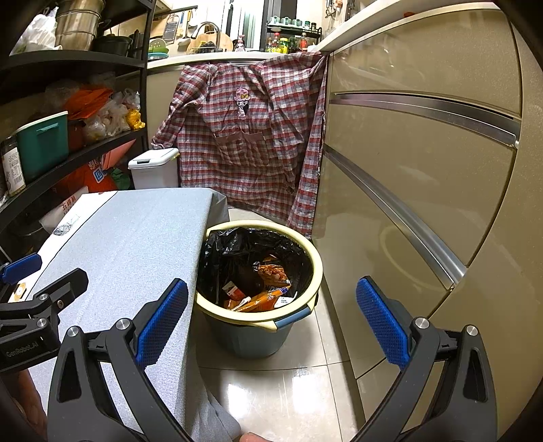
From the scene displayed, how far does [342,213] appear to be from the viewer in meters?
0.508

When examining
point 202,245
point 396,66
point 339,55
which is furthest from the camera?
point 339,55

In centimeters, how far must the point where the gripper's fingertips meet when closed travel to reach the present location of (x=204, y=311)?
22.5

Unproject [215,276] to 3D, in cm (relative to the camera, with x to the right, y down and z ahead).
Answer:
(-12.0, 11.4, 42.7)

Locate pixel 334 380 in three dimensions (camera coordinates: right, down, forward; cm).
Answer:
(16.5, 41.1, 41.4)

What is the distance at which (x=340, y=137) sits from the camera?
0.505 meters

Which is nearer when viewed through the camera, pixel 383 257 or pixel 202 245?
pixel 383 257

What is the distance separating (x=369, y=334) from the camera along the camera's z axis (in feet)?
1.099

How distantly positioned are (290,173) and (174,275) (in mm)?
588

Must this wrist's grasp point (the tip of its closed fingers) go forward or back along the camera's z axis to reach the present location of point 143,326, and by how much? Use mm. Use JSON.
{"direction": "back", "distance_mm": 64}

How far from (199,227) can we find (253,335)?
0.815 feet

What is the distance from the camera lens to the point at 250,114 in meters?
0.806

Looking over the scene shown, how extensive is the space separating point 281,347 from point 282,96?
2.622 feet

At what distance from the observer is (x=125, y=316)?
226mm

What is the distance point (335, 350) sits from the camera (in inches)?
19.39

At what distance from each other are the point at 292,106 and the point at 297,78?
4.54 inches

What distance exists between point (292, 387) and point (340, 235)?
1.364 feet

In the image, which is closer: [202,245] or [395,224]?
[395,224]

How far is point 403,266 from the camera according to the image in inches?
10.56

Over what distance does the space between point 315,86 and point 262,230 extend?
0.537 meters

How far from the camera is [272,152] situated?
854mm

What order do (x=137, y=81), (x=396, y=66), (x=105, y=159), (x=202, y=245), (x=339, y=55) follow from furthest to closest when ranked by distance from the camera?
(x=137, y=81) > (x=105, y=159) > (x=339, y=55) > (x=202, y=245) > (x=396, y=66)

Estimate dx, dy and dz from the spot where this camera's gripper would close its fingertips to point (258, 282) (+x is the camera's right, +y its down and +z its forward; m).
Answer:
(-0.037, 0.129, 0.439)

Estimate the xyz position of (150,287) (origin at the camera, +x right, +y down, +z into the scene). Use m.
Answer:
(-0.191, 0.101, 0.280)

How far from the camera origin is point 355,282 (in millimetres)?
421

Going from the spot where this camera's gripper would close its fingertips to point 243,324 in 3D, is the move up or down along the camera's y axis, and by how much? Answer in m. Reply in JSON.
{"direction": "down", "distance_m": 0.116}
